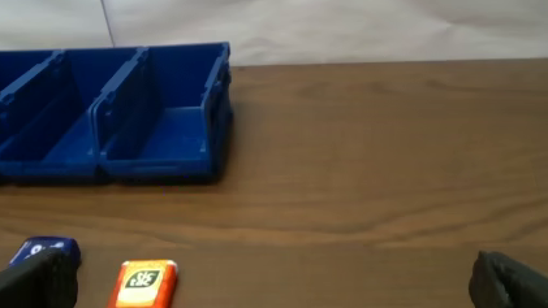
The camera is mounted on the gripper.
How far away along the pointing direction is the orange box at pixel 135,303 from the gripper fingertips in millimetres? A rough figure will do. 109 millimetres
Is the tray at pixel 58,112 at a distance of less than 590 millimetres from the tips of the gripper fingers? yes
Going by the picture from the wrist, should the gripper shift up or shift down to point at the orange box at pixel 135,303? down
Where does the orange box at pixel 135,303 sit laterally compared with the fingertips in millimetres? A rough figure will do. left by 93 millimetres
